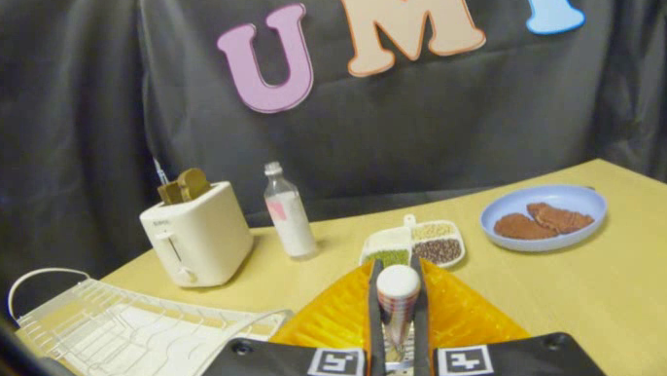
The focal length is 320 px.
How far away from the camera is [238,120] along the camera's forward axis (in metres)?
0.919

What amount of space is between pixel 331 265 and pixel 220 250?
0.656ft

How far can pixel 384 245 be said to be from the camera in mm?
521

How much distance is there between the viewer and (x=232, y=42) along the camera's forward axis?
0.835 meters

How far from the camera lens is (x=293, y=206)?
0.562 m

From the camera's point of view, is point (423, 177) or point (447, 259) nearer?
point (447, 259)

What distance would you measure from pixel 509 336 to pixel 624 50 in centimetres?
94.4

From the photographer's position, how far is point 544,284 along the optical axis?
0.303m

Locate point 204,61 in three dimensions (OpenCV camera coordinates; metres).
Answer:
(-0.427, -0.423, 0.873)

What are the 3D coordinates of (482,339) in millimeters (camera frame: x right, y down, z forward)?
(42, 56, 81)

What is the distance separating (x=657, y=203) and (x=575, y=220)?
7.02 inches

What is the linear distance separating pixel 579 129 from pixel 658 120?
0.279 metres

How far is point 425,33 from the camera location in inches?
27.52

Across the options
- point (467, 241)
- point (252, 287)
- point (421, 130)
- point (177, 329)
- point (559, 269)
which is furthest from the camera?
point (421, 130)

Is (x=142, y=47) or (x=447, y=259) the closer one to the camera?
(x=447, y=259)

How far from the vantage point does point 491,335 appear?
82 mm

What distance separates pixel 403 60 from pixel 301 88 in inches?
11.55

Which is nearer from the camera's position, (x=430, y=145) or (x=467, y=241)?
(x=467, y=241)

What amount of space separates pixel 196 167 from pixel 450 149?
0.798 metres

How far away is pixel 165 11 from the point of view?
83.9 cm

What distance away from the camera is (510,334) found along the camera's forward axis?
8.0 cm

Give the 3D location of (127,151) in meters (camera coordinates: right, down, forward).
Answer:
(-0.689, -0.096, 0.885)

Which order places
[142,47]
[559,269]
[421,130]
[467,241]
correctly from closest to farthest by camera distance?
[559,269] → [467,241] → [421,130] → [142,47]
